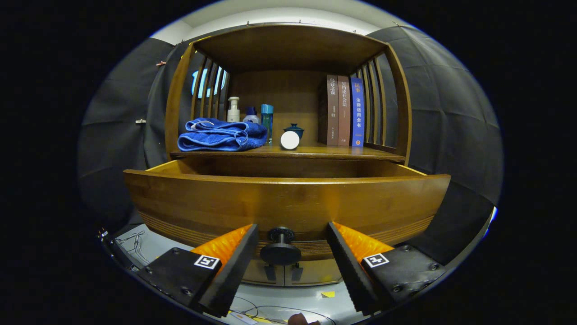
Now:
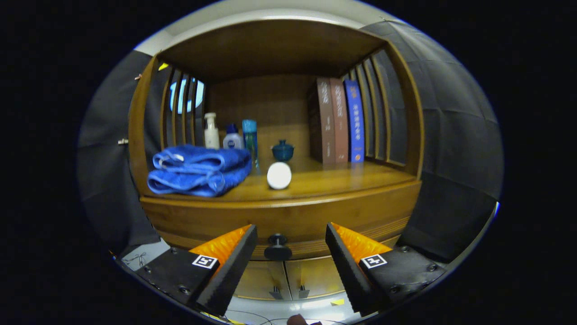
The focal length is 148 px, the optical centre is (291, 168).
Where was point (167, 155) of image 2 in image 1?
[198, 122]
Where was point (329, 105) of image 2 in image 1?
[335, 97]
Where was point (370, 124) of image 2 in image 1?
[370, 115]
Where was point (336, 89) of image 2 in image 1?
[342, 84]
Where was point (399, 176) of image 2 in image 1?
[388, 154]
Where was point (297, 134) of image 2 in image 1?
[307, 121]
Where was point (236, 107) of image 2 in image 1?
[256, 94]
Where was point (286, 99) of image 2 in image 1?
[301, 90]
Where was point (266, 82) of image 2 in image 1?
[283, 75]
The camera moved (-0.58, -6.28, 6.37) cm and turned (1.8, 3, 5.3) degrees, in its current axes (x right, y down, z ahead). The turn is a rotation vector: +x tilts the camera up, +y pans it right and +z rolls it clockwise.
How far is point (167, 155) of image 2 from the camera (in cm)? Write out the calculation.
Same point in image 1: (198, 122)
Lens distortion: too large to triangulate
Estimated depth ≈ 19.6 cm
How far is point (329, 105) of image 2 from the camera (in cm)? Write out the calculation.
Same point in image 1: (335, 97)
Lens distortion: too large to triangulate
Estimated depth ≈ 33.8 cm
